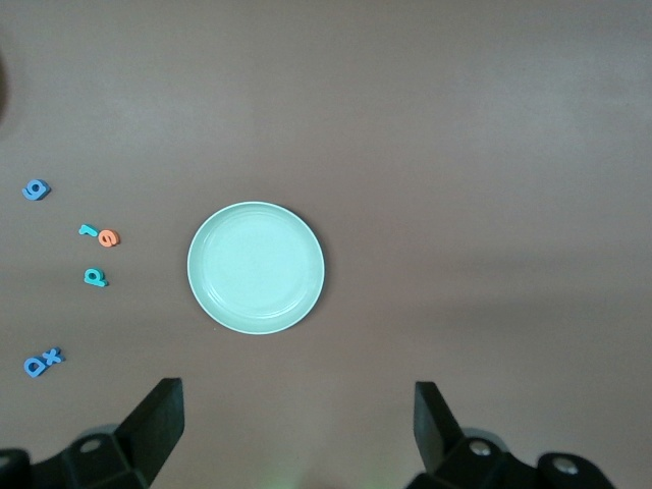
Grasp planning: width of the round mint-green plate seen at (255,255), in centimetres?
About 19.8 cm.
